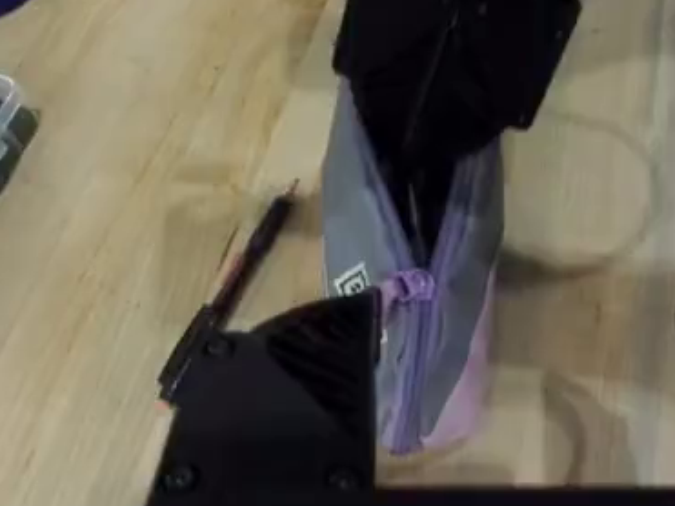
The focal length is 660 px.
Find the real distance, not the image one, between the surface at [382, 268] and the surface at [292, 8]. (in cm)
24.4 centimeters
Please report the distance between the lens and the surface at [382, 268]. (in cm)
28.2 centimeters
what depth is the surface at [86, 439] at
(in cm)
33.9 centimeters
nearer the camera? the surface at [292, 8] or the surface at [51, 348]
the surface at [51, 348]
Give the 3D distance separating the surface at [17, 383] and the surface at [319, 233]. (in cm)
17.4 centimeters
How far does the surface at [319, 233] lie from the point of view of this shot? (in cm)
38.2 centimeters
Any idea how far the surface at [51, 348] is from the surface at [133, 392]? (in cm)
5.1 centimeters
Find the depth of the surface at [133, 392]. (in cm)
34.8 centimeters
